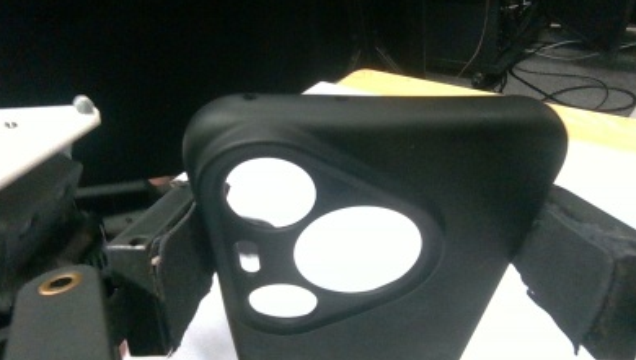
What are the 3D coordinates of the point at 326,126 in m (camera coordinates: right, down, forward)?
(0.002, -0.010, 0.067)

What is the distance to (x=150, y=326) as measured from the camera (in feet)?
0.24

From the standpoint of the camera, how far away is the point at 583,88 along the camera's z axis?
4.699ft

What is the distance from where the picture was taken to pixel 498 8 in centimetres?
131.8

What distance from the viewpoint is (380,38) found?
4.910 feet

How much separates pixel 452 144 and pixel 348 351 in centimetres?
6.5

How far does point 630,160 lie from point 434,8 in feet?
4.10

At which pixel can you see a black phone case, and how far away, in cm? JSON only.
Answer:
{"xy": [390, 144], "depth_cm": 6.7}

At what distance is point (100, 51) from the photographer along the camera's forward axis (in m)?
0.76

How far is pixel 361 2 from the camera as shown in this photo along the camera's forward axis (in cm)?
138.4

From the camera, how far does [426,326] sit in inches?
3.73

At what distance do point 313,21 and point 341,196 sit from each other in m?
1.44

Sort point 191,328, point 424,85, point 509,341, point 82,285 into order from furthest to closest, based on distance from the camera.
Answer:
point 424,85
point 191,328
point 509,341
point 82,285

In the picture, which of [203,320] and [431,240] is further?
[203,320]

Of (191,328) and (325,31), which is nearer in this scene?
(191,328)

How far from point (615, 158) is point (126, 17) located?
0.91m

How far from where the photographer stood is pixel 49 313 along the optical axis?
58mm

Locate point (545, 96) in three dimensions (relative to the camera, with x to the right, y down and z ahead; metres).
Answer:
(0.960, -0.351, 1.455)
